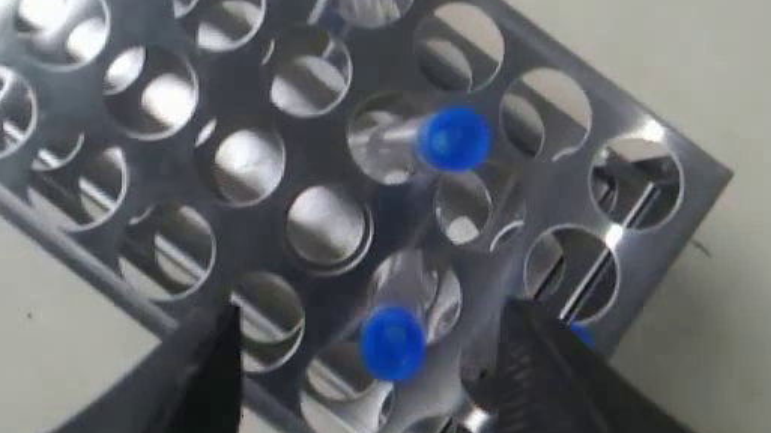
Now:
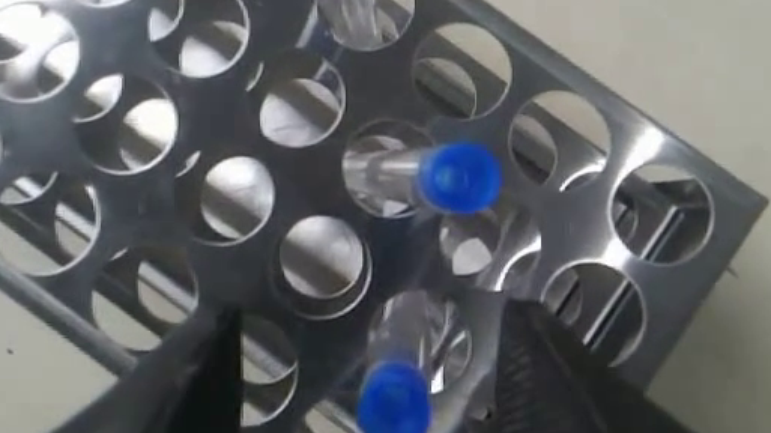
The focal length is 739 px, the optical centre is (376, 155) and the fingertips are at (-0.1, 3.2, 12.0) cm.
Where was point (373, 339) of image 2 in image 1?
[372, 294]
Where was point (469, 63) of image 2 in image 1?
[465, 45]
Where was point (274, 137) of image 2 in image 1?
[284, 109]
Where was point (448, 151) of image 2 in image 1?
[444, 115]
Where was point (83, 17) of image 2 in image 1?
out of view
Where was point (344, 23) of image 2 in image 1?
[352, 2]
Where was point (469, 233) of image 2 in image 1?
[460, 214]
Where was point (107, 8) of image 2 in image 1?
out of view
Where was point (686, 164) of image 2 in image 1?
[660, 139]
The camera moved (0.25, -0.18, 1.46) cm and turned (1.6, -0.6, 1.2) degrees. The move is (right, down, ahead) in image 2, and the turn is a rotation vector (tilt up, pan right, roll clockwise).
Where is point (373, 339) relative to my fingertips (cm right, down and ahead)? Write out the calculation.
Same point in image 1: (372, 294)
Lens distortion: small
Corrected for the turn = (372, 294) rotated by (-1.6, 0.6, -1.2) degrees = (383, 315)
Disparity in y = 315 − 339 = -24 px
Pixels from centre = 315 − 155 = 160 px
Depth = (focal length × move down − pixels from centre × move ahead) / disparity = (739 × (-0.18) − 160 × 1.46) / (-24) = (-133.02 − 233.6) / (-24) = -366.62 / (-24) = 15.3 cm
Right of the camera = (x − centre x) × depth / focal length = (373 − 376) × 15.3 / 739 = -0.1 cm
Down from the camera = (y − centre y) × depth / focal length = (339 − 155) × 15.3 / 739 = 3.8 cm
Offset = (right, down, depth) − fingertips = (-0.1, 3.8, 15.3) − (-0.1, 3.2, 12.0) = (0.0, 0.6, 3.3) cm
Would closing now pinch that exact spot? no
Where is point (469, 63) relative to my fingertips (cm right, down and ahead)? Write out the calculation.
Same point in image 1: (465, 45)
Lens distortion: small
Corrected for the turn = (465, 45) rotated by (-1.6, 0.6, -1.2) degrees = (470, 64)
Disparity in x = 470 − 469 = 1 px, too small to triangulate
Estimated depth ≈ 16.3 cm
Right of the camera = (x − centre x) × depth / focal length = (469 − 376) × 16.3 / 739 = 2.1 cm
Down from the camera = (y − centre y) × depth / focal length = (63 − 155) × 16.3 / 739 = -2.0 cm
Offset = (right, down, depth) − fingertips = (2.1, -2.0, 16.3) − (-0.1, 3.2, 12.0) = (2.2, -5.2, 4.3) cm
Would closing now pinch that exact spot? no
